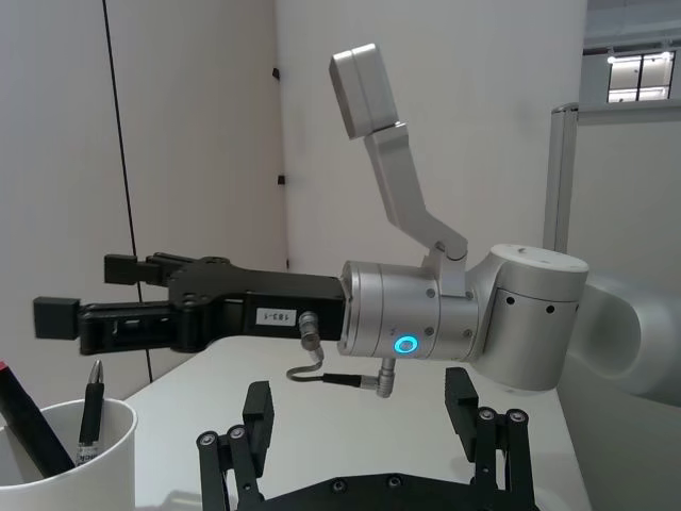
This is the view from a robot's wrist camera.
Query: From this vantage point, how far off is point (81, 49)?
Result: Depth: 43.2 cm.
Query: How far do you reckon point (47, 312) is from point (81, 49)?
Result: Close to 36.6 cm.
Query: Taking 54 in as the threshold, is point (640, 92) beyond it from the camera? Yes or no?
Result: Yes.
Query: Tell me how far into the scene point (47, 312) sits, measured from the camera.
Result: Its depth is about 19.0 cm.
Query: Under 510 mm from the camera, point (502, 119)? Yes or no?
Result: No.
